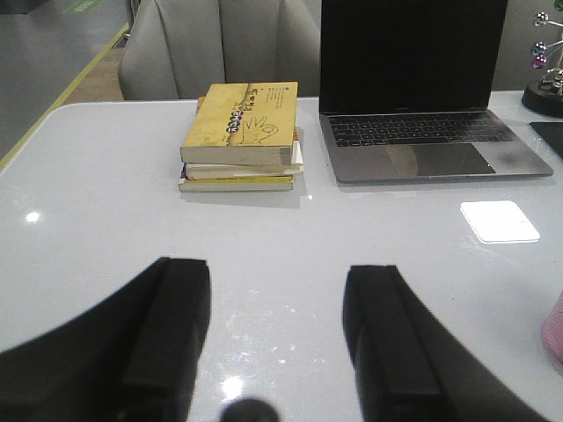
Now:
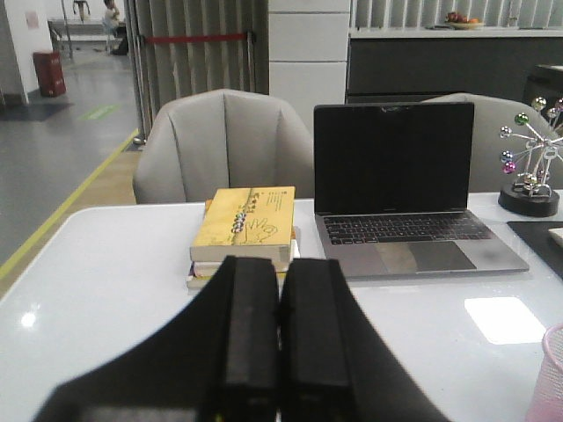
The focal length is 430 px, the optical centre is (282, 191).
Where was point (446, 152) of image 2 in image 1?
[471, 42]
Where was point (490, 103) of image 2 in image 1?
out of view
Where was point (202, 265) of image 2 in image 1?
[195, 167]
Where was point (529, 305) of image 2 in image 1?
[550, 212]
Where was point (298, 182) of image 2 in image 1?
[302, 78]
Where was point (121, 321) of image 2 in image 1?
[109, 225]
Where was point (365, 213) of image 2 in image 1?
[375, 112]
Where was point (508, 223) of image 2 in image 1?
[530, 124]
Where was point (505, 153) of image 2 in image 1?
[538, 44]
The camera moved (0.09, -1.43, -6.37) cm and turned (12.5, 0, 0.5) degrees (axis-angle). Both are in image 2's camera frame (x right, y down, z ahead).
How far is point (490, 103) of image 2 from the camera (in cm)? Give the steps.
Match in image 1: out of view, so can't triangulate
Estimated depth ≈ 111.9 cm
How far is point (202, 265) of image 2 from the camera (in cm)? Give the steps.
Match in image 1: (195, 167)
Lens distortion: small
Corrected for the turn = (195, 167) rotated by (-12.5, 0, -0.5) degrees = (194, 262)
Shift in x = 194 − 202 = -8 px, too small to triangulate
Estimated depth ≈ 62.4 cm
